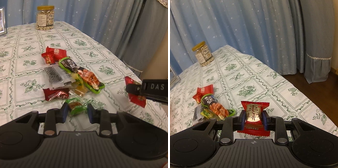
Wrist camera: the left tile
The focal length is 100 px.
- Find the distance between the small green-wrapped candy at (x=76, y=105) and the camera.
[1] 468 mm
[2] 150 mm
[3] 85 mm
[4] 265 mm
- 2
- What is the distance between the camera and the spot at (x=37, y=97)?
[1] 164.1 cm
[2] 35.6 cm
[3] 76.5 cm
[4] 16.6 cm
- 4
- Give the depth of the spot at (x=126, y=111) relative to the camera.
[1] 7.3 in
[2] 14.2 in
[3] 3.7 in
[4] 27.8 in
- 1
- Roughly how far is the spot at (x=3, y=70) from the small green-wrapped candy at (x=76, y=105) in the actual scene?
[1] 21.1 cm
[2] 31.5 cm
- 1
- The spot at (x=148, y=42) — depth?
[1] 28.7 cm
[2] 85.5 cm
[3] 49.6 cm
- 2
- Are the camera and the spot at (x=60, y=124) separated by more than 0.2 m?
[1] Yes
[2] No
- 2
